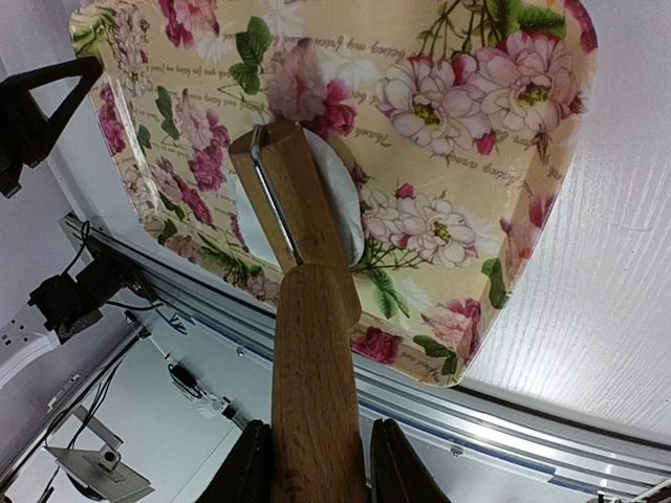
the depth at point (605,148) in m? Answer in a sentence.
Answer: The depth of point (605,148) is 0.088 m.
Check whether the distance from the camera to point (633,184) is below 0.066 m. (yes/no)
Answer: no
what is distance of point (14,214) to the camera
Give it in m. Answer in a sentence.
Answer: The z-distance from the camera to point (14,214) is 0.478 m.
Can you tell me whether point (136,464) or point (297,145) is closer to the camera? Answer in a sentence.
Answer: The nearer to the camera, of point (136,464) and point (297,145), is point (297,145).
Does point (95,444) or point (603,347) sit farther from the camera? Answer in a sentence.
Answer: Of point (95,444) and point (603,347), the one sitting further away is point (95,444).
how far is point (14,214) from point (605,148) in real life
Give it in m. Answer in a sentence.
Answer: The segment joining point (605,148) and point (14,214) has a length of 0.759 m.
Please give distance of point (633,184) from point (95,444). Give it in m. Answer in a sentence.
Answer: From point (633,184) to point (95,444) it is 1.037 m.
